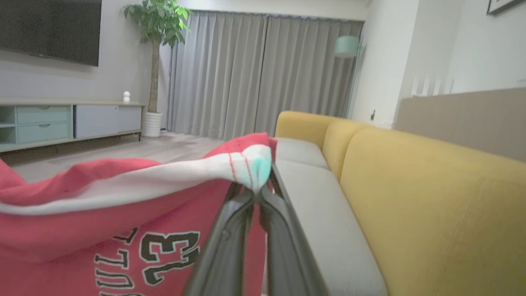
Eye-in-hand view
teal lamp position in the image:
(x=346, y=46)
